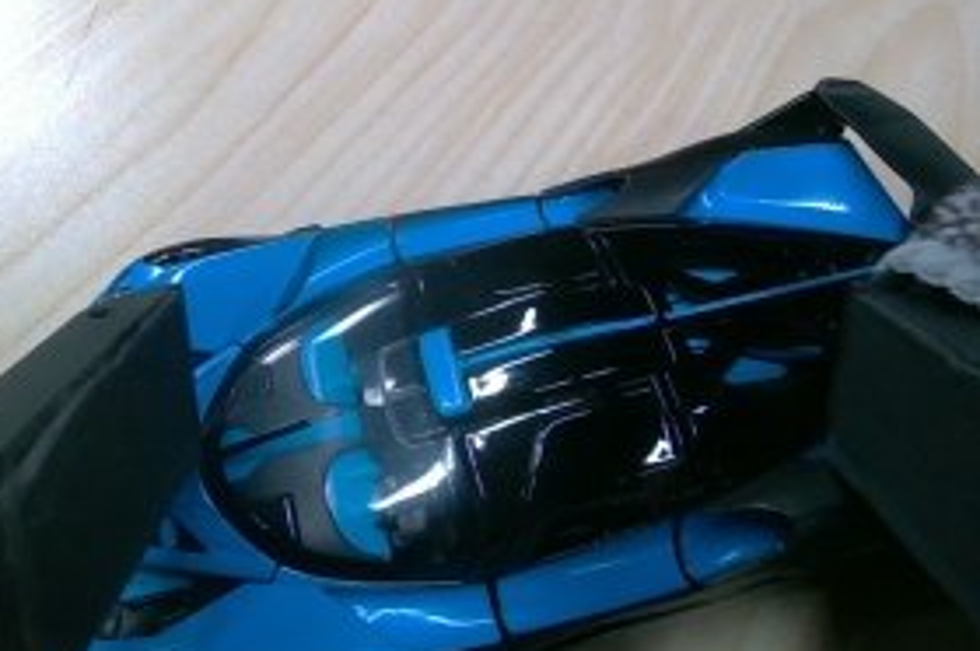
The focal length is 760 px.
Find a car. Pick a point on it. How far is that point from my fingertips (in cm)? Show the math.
Where the fingertips would meet: pixel (502, 327), depth ~ 11.4 cm
Car: pixel (512, 379), depth ~ 9.4 cm
Forward = object depth - fingertip depth = 9.4 - 11.4 = -2.0 cm
Right of the fingertips ~ 0.0 cm
Down from the fingertips ~ 0.5 cm
Total distance = sqrt(forward**2 + right**2 + down**2) = sqrt((-2.0)**2 + 0.0**2 + 0.5**2) = 2.1 cm
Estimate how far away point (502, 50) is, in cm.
17.3
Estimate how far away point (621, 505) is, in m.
0.094
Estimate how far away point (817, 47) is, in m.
0.178
